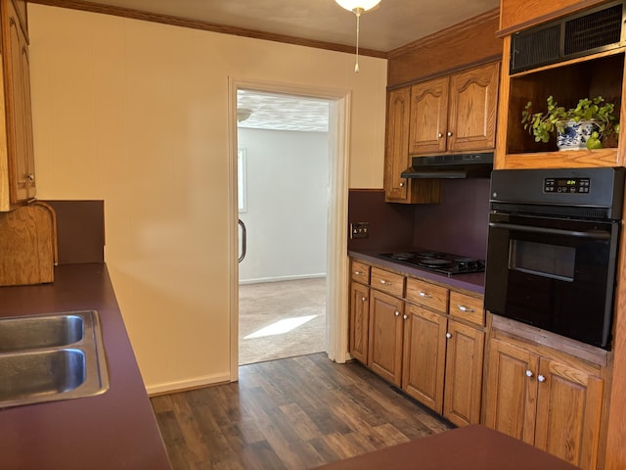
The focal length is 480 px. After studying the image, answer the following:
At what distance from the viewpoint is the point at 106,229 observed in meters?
2.91

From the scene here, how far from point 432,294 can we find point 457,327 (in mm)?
252

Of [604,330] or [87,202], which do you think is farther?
[87,202]

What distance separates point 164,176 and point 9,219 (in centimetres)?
90

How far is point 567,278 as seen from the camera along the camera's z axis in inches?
78.3

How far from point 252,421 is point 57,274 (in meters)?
1.39

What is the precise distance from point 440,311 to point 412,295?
261 mm

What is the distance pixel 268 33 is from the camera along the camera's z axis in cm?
319

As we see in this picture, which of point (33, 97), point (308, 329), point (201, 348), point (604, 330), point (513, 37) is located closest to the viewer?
point (604, 330)

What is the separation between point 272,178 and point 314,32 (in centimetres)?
375

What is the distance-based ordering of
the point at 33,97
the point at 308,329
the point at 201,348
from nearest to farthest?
the point at 33,97, the point at 201,348, the point at 308,329

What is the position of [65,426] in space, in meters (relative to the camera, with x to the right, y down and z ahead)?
(-0.53, 0.41, 1.02)

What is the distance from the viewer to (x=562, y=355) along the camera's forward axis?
2031 millimetres

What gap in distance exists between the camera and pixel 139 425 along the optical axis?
1.02 meters

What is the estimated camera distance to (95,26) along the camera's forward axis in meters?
2.77

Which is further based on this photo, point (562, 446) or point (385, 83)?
point (385, 83)

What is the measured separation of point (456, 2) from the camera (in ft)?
8.60

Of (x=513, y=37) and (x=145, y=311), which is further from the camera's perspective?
(x=145, y=311)

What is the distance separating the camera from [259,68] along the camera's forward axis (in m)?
3.21

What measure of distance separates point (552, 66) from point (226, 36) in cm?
198

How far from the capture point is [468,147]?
9.55ft

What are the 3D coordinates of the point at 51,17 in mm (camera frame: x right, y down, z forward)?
(-1468, -1221, 2668)

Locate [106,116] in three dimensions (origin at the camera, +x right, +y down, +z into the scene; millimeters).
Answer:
(-1238, -711, 2846)
